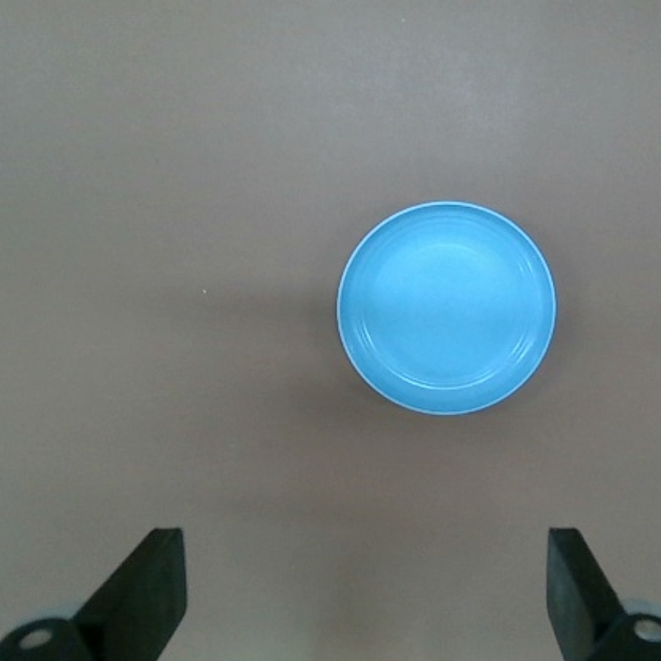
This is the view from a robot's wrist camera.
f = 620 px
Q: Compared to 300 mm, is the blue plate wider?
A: nope
